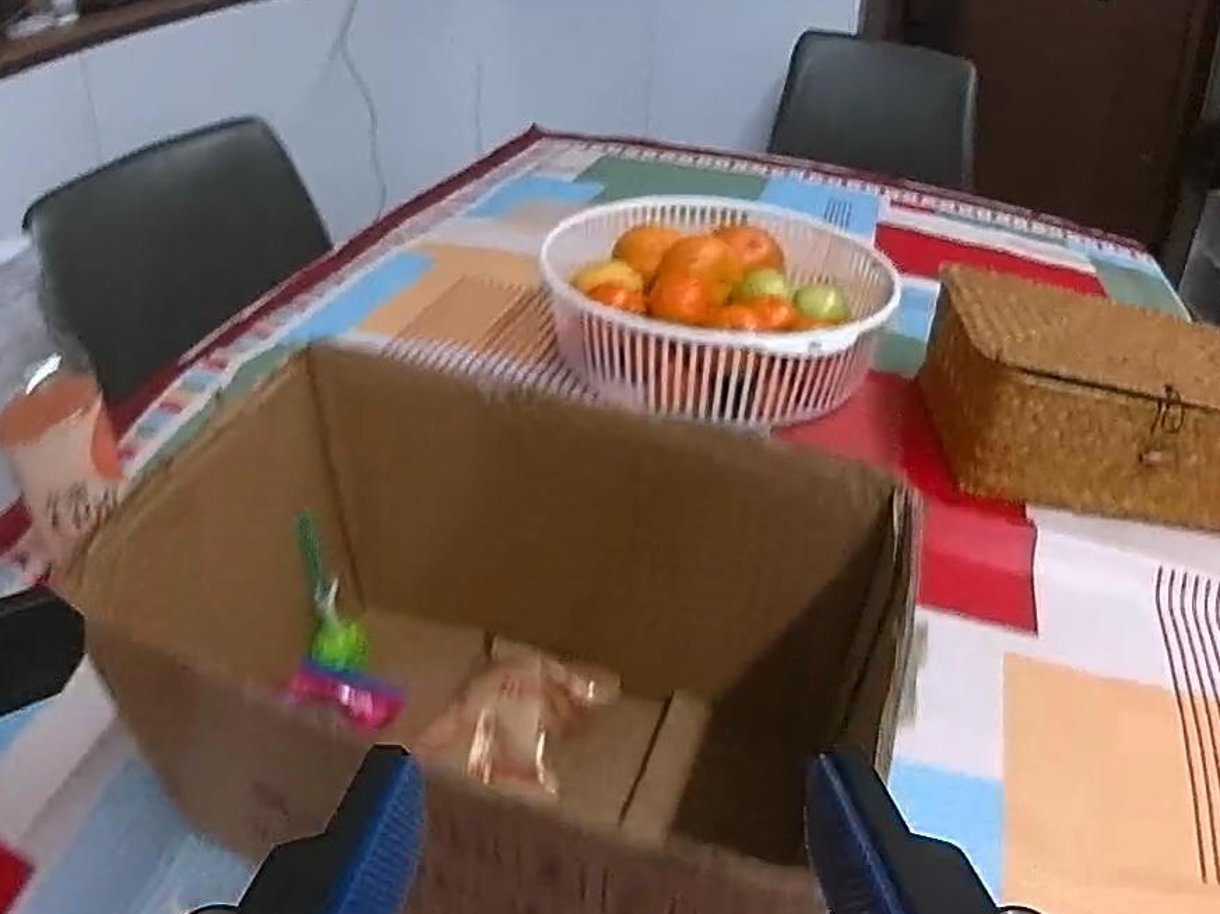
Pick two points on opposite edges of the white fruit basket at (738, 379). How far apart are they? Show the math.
Actual size: about 21.2 cm
Edges: (547, 285), (877, 332)
Size in the image = sqrt((877 - 547)^2 + (332 - 285)^2) = 333 px
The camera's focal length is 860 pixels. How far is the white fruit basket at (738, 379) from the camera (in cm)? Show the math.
Depth = focal length * actual size / size in the image = 860 * 21.2 / 333 = 54.8 cm
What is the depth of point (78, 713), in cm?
35.4
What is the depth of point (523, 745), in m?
0.324
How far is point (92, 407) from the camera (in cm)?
37.4
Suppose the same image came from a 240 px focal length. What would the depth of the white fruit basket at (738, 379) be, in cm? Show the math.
Depth = focal length * actual size / size in the image = 240 * 21.2 / 333 = 15.3 cm
